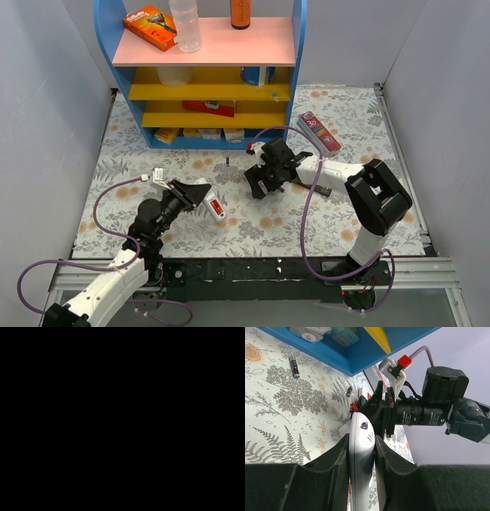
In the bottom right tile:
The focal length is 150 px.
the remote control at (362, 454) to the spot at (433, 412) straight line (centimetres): 24.2
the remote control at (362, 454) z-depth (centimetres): 10.4
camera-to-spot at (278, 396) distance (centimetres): 23.8
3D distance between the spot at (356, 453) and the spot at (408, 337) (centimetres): 37.4
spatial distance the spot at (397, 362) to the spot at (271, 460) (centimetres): 24.6
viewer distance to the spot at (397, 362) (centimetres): 26.0
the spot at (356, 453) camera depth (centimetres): 10.2
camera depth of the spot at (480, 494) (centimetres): 3.0
